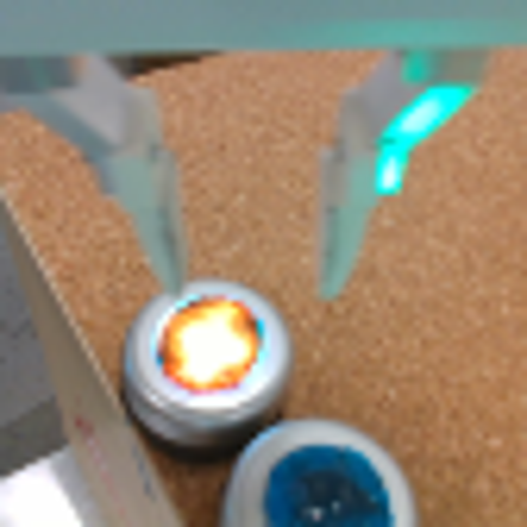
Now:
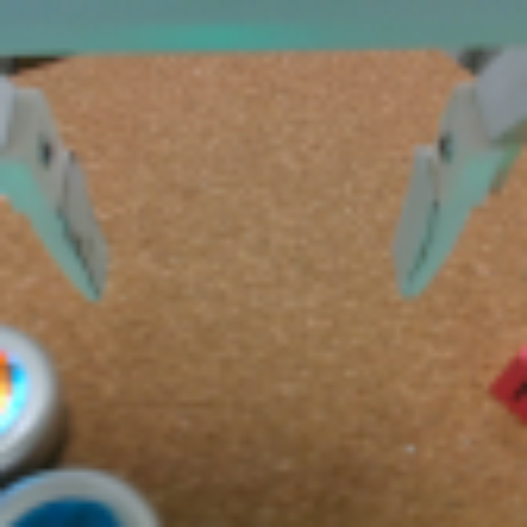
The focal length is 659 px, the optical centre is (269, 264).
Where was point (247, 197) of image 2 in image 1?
[430, 186]
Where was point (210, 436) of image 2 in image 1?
[416, 407]
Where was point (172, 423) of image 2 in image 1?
[379, 392]
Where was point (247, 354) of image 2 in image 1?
[444, 334]
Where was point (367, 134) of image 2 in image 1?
out of view
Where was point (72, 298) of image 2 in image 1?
[275, 269]
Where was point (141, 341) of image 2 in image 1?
[342, 314]
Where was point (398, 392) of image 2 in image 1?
out of view
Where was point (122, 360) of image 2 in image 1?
[326, 330]
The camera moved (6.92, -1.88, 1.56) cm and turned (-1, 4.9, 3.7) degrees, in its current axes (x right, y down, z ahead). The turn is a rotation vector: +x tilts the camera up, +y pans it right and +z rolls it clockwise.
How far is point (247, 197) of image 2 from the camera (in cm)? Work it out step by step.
In image 1: (430, 186)
Lens distortion: small
Without the rotation = (430, 186) rotated by (1, -4.9, -3.7) degrees = (366, 167)
Parallax in x = 366 - 247 = 119 px
Pixels from centre = 366 - 269 = 97 px
Depth = (focal length × move right - pixels from centre × move ahead) / parallax = (659 × 6.92 - 97 × 1.56) / 119 = (4560.28 - 151.32) / 119 = 4408.96 / 119 = 37.1 cm
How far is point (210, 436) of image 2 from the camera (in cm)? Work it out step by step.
In image 1: (416, 407)
Lens distortion: small
Without the rotation = (416, 407) rotated by (1, -4.9, -3.7) degrees = (366, 385)
Parallax in x = 366 - 210 = 156 px
Pixels from centre = 366 - 269 = 97 px
Depth = (focal length × move right - pixels from centre × move ahead) / parallax = (659 × 6.92 - 97 × 1.56) / 156 = (4560.28 - 151.32) / 156 = 4408.96 / 156 = 28.3 cm
